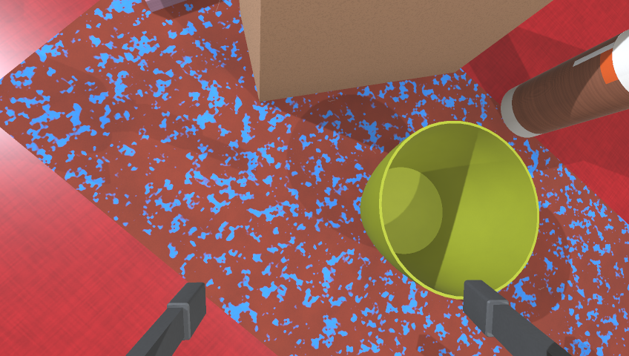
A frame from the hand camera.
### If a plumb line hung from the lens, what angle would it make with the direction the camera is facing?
approximately 13°

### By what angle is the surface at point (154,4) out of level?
approximately 90°

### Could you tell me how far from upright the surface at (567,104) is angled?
approximately 0°

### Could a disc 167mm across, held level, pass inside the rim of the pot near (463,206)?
no

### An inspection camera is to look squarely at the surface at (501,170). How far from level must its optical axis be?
approximately 7°

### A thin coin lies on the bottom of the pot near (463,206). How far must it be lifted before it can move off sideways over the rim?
approximately 88mm

